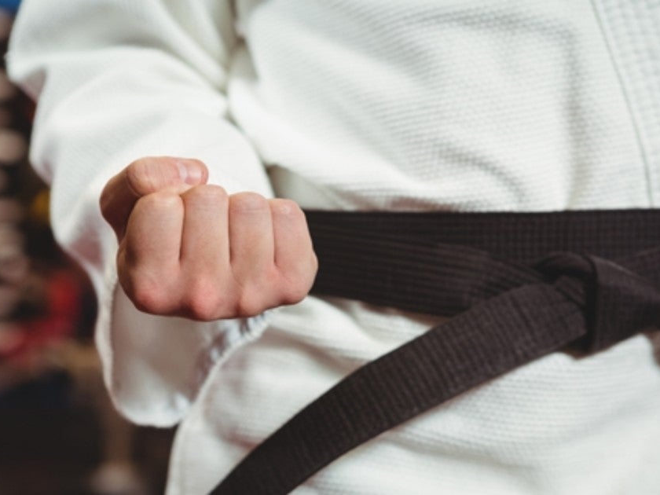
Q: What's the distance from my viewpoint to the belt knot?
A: 45.2 centimeters
